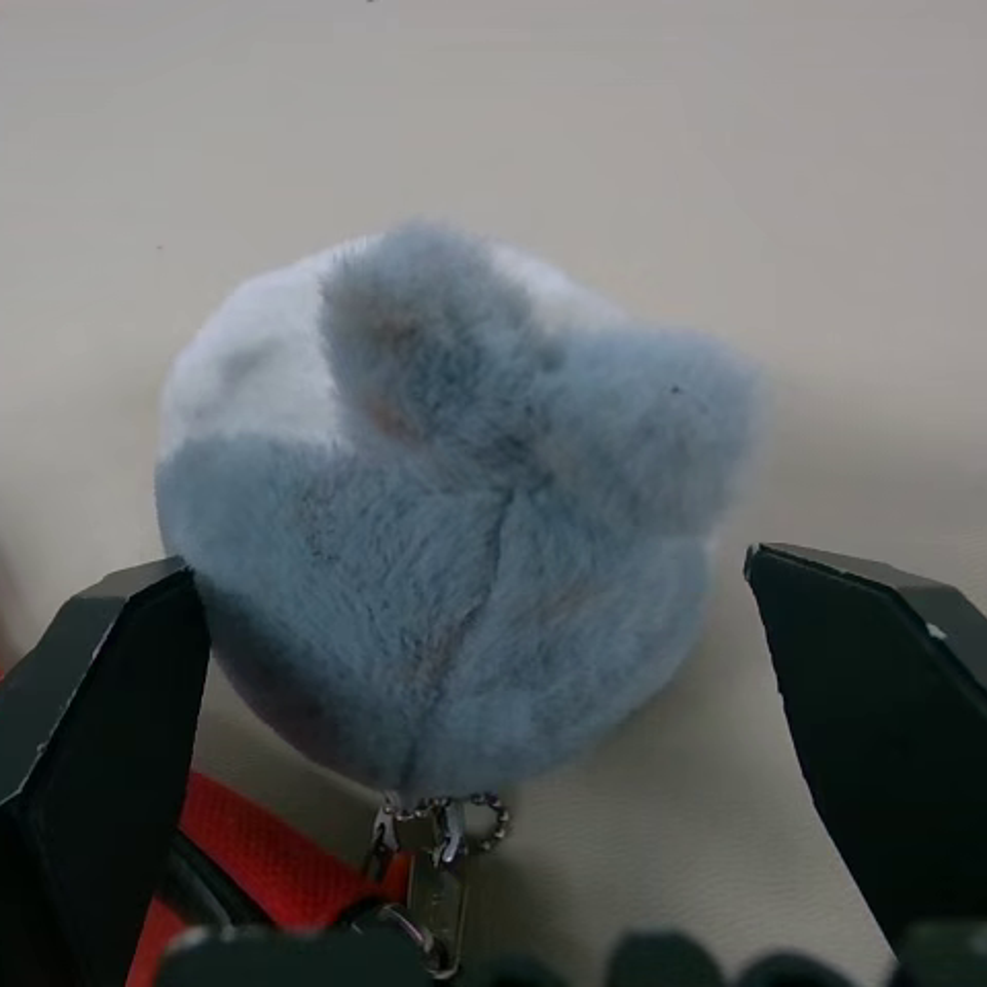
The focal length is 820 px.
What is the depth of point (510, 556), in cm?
7.7
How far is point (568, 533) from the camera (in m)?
0.08
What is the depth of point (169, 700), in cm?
8.5
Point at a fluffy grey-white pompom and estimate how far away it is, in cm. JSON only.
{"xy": [441, 515], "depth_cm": 7.8}
